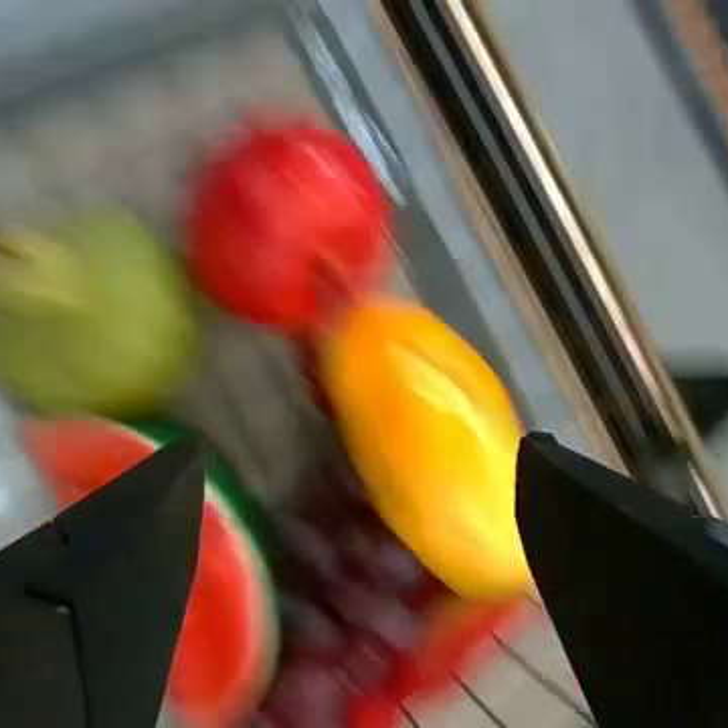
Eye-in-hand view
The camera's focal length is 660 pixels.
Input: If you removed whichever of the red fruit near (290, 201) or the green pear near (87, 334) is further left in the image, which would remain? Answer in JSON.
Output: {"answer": "the red fruit"}
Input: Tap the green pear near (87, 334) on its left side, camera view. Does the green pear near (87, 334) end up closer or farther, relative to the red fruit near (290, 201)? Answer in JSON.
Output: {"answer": "closer"}
